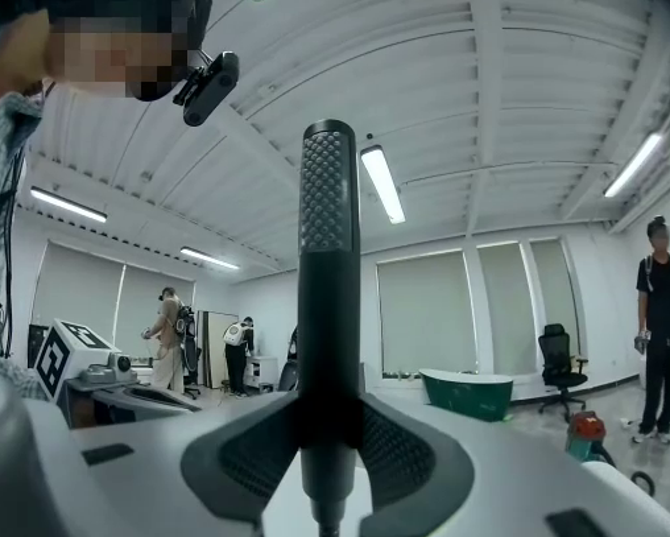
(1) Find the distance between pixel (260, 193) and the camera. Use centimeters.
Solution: 258.3 centimeters
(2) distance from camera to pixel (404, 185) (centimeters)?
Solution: 226.7 centimeters
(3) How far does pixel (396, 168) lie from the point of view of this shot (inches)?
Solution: 92.5 inches
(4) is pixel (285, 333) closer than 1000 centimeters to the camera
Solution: Yes
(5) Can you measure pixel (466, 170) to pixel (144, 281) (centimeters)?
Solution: 619.6 centimeters
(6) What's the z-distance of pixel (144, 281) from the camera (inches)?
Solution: 137.5 inches
